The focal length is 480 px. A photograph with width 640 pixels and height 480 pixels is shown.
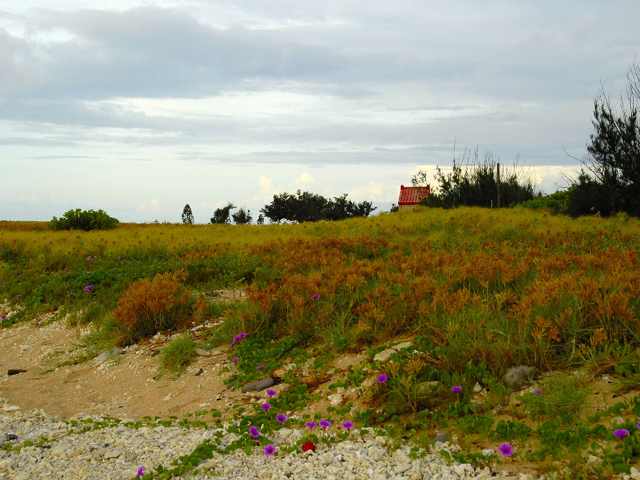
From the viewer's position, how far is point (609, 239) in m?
8.49

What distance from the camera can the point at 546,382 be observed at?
316 centimetres

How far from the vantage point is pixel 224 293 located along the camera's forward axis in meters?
7.03

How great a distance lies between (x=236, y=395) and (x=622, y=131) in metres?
17.3

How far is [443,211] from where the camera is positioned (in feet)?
52.5

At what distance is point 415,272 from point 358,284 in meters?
0.91

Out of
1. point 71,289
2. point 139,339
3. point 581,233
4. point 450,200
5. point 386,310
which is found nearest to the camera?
point 386,310

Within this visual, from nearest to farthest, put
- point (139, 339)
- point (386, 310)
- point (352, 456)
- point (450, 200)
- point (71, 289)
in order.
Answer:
point (352, 456) → point (386, 310) → point (139, 339) → point (71, 289) → point (450, 200)

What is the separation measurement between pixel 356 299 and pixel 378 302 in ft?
1.71

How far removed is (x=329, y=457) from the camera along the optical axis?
2.86 meters

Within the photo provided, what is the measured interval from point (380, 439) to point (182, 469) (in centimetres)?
120

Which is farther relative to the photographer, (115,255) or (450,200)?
(450,200)

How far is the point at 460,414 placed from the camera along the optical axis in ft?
10.3

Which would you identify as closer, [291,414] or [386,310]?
[291,414]

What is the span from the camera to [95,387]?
482 centimetres

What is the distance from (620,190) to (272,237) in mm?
12134

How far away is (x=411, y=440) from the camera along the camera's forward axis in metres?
2.97

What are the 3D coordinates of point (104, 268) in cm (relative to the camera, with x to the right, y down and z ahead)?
(-402, 54, 893)

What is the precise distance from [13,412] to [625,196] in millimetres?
17422

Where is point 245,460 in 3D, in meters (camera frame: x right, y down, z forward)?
(-0.45, 1.34, 2.91)

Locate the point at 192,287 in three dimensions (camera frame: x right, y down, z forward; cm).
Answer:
(-196, 74, 737)

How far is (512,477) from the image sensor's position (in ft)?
8.15

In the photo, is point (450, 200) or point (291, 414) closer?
point (291, 414)
